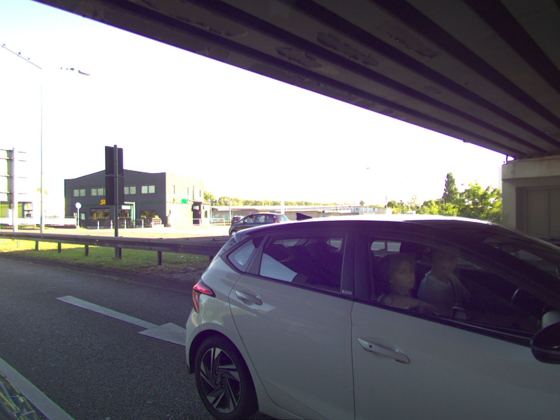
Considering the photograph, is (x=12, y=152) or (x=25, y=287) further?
(x=12, y=152)

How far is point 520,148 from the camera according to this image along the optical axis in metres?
19.3

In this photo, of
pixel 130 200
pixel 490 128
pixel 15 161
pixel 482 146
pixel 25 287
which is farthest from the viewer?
pixel 130 200

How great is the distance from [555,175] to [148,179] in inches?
1749

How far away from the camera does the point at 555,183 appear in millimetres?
20037

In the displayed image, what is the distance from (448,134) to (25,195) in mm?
24078

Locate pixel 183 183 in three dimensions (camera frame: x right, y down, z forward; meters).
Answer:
(-14.41, -3.90, 51.94)

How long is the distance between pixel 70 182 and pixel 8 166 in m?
34.9

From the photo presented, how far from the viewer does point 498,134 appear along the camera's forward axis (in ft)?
52.8

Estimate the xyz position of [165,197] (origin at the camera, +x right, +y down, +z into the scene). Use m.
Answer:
(-15.76, -1.66, 47.66)

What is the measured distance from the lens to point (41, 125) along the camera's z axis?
19080 mm

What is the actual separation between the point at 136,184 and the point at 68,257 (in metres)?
39.9

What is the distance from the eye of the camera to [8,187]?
20.7 m

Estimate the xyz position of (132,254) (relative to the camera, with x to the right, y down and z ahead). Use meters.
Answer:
(-5.15, 1.52, 12.13)

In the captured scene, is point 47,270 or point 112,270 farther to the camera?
point 47,270

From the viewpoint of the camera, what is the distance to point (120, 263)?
30.7 feet

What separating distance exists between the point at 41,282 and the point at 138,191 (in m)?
43.3

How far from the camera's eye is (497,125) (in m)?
14.3

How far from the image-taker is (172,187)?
49125 mm

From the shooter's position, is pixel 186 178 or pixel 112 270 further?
pixel 186 178

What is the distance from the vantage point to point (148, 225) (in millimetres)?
48332

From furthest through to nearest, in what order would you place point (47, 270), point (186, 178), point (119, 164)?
point (186, 178), point (119, 164), point (47, 270)

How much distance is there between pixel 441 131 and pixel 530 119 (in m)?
3.11
